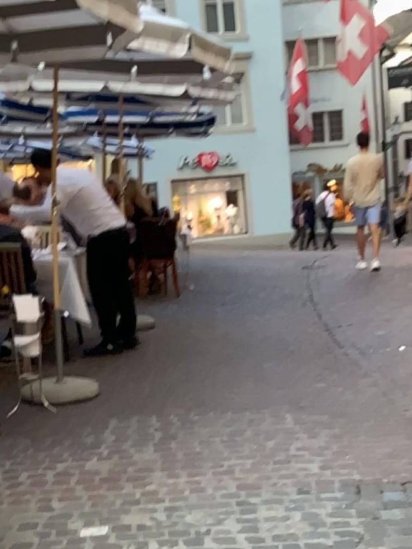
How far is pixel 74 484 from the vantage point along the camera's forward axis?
13.8 feet

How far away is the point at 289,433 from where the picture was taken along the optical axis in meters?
4.77

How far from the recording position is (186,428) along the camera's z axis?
16.2 feet

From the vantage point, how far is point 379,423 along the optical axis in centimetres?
483
